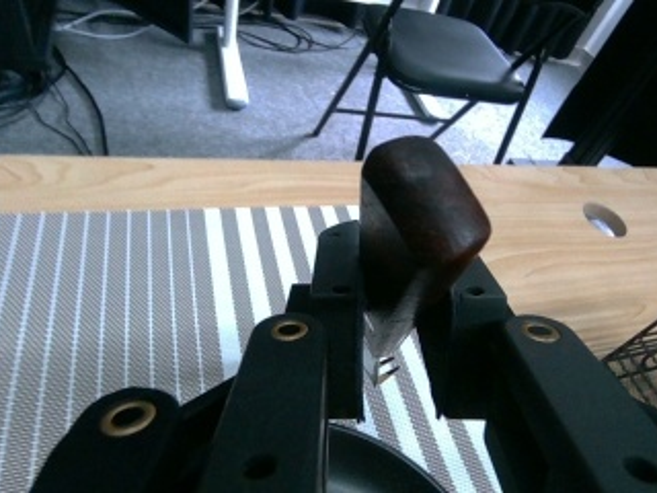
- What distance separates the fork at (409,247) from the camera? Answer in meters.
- 0.06 m, roughly.
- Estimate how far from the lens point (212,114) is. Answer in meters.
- About 1.38 m.
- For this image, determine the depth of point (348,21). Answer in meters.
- 1.96 m.
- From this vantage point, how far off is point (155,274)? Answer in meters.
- Estimated at 0.29 m.
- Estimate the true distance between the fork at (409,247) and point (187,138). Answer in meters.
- approx 1.32 m
